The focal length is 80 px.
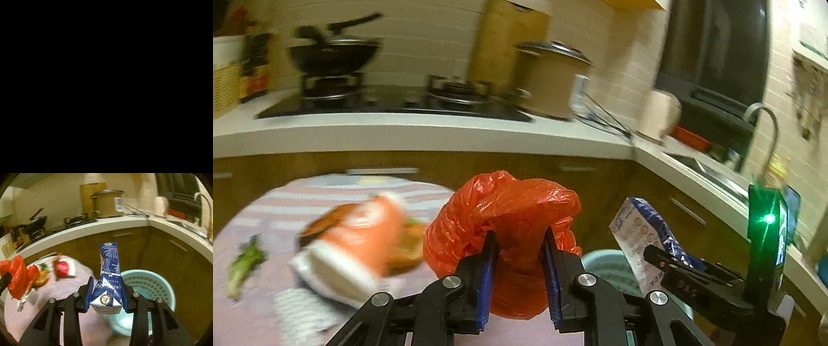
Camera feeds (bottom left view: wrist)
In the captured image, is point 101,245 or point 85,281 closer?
point 101,245

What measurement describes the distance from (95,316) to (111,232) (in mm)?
439

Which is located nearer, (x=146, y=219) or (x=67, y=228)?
(x=67, y=228)

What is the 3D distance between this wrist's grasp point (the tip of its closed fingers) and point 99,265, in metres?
0.46

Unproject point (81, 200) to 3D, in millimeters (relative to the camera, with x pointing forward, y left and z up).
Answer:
(731, 285, 688)

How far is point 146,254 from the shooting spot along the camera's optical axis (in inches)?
25.81

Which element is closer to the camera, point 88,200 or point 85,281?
point 85,281

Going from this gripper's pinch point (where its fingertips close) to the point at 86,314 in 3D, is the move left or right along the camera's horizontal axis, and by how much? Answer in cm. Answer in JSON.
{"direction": "left", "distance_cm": 5.3}

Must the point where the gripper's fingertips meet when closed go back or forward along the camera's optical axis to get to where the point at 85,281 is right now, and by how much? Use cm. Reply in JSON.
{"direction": "forward", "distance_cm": 12.7}

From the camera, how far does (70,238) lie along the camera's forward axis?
1.342ft

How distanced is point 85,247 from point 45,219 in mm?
507

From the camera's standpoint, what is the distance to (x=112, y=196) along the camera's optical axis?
1.547ft

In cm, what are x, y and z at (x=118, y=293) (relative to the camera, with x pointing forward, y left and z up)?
(8.1, -1.3, -3.7)

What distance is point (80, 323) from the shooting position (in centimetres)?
14.6

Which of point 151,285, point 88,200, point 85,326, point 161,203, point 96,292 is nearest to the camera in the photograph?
point 96,292

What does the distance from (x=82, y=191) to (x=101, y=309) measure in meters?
1.03

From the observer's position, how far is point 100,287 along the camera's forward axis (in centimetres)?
8.6

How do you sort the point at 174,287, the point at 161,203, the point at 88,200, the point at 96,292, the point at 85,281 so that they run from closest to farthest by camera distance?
the point at 96,292 → the point at 85,281 → the point at 174,287 → the point at 161,203 → the point at 88,200

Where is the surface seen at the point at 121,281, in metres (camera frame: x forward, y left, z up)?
(0.098, -0.019, -0.028)

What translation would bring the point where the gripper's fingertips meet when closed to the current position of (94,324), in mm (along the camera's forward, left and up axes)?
(22, 30, -122)

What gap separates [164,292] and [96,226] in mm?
456

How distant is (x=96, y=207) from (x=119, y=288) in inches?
25.52

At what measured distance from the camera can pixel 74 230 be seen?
39.2cm

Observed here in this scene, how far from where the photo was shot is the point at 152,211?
841 millimetres

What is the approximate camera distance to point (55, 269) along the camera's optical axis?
0.24m

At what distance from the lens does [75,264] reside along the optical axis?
33.1cm

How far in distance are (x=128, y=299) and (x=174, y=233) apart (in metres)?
0.49
